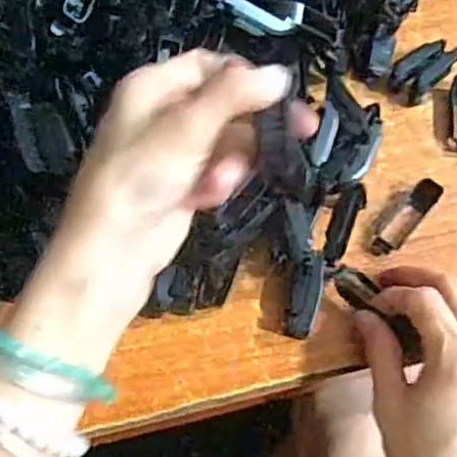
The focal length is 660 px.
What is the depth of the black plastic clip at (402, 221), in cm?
39.6
